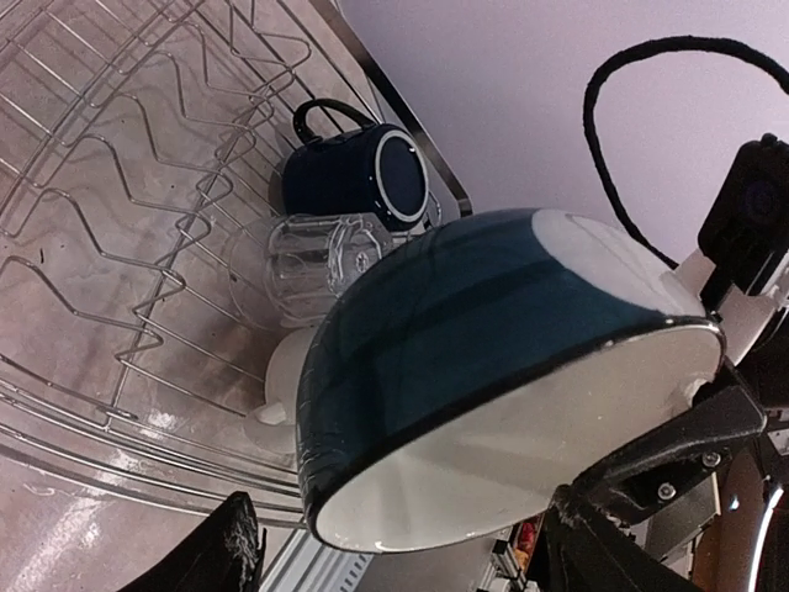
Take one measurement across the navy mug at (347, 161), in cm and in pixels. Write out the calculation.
Real size ≈ 10.6 cm
Endpoints: (293, 153), (426, 175)
Size in pixels = sqrt((426 - 293)^2 + (175 - 153)^2) = 135 px
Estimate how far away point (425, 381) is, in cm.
7.7
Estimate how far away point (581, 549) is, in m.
0.07
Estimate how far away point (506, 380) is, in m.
0.07
